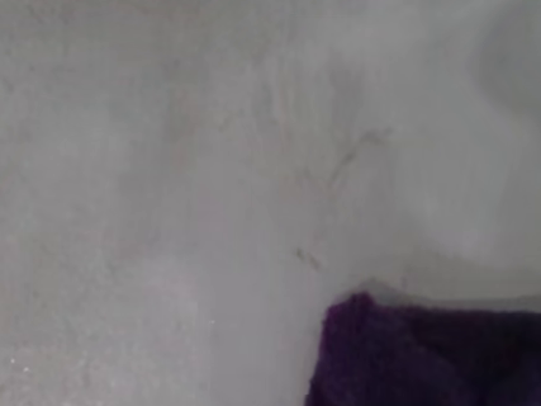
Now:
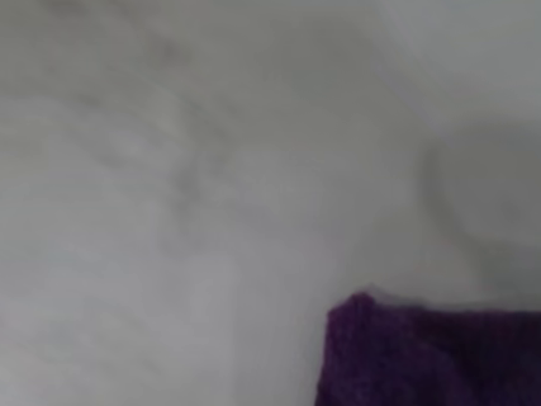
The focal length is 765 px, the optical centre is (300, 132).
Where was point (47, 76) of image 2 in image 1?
out of view
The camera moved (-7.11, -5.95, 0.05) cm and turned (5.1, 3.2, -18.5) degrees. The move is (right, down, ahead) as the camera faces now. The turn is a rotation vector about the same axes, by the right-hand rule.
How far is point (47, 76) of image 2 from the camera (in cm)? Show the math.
Same point in image 1: out of view, so can't triangulate
Depth by eye ≈ 21.0 cm
